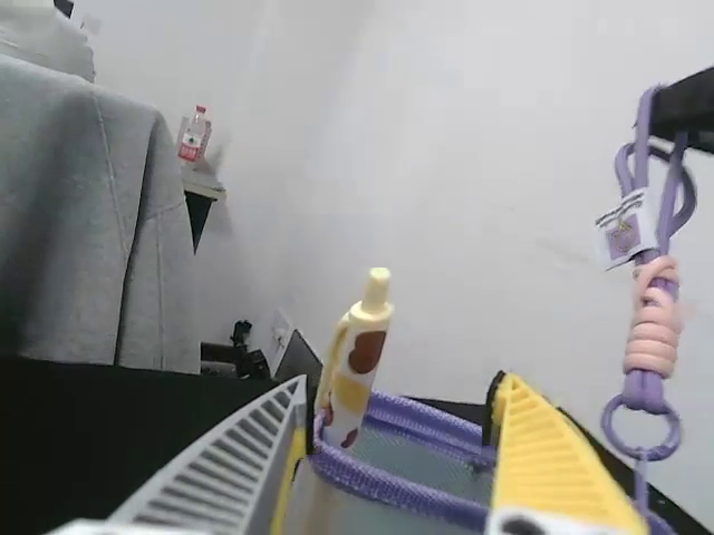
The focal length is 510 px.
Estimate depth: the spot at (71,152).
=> 52.3 centimeters
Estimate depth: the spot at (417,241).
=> 115.6 centimeters
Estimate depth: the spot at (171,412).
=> 43.0 centimeters
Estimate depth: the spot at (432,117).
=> 120.8 centimeters
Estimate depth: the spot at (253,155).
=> 171.9 centimeters
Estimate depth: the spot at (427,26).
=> 129.8 centimeters
